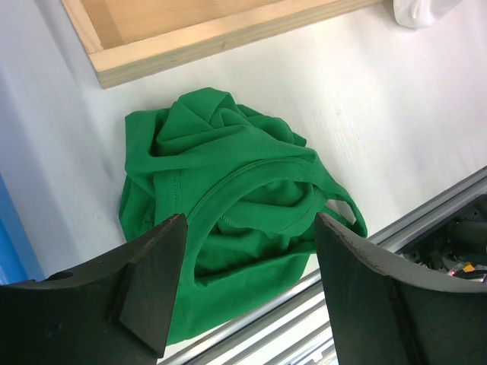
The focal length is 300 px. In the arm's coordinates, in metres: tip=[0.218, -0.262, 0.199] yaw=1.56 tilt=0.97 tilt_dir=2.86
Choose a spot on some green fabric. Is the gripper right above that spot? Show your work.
Green fabric: pixel (218, 163)
Going straight down, the gripper lands at: (202, 211)
Error right in the picture: about 0.013 m
Error up in the picture: about 0.042 m
Picture right, in the arm's axes = (cos(yaw), sin(yaw)) = (cos(1.56), sin(1.56)) = (0.011, 1.000)
Picture up, in the arm's axes = (-sin(yaw), cos(yaw)) = (-1.000, 0.011)
Move = error right * picture right + error up * picture up = 0.013 * (0.011, 1.000) + 0.042 * (-1.000, 0.011) = (-0.042, 0.013) m
New position = tip + move = (0.218, -0.262) + (-0.042, 0.013) = (0.176, -0.249) m
Length of the move = sqrt((-0.042)^2 + 0.013^2) = 0.044 m
Lined up (within 0.02 m)? 0.044 >= 0.02, so no
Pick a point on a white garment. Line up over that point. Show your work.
White garment: pixel (413, 13)
Going straight down, the gripper lands at: (202, 211)
Error right in the picture: about 0.283 m
Error up in the picture: about 0.253 m
Picture right, in the arm's axes = (cos(yaw), sin(yaw)) = (cos(1.56), sin(1.56)) = (0.011, 1.000)
Picture up, in the arm's axes = (-sin(yaw), cos(yaw)) = (-1.000, 0.011)
Move = error right * picture right + error up * picture up = 0.283 * (0.011, 1.000) + 0.253 * (-1.000, 0.011) = (-0.250, 0.286) m
New position = tip + move = (0.218, -0.262) + (-0.250, 0.286) = (-0.032, 0.024) m
Length of the move = sqrt((-0.250)^2 + 0.286^2) = 0.380 m
Already lined up (within 0.02 m)? 0.380 >= 0.02, so no
